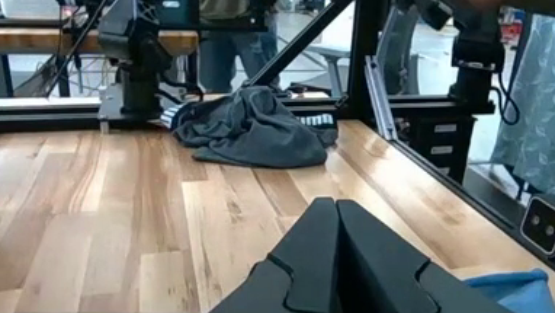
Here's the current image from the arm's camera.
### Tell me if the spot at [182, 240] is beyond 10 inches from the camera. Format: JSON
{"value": true}

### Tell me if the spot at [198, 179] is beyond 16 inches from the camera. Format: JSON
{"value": true}

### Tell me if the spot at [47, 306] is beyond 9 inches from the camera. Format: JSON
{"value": true}

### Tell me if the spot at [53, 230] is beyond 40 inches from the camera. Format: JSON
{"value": false}

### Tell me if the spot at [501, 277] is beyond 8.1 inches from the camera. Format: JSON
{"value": true}

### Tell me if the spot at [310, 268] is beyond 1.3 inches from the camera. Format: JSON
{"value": true}

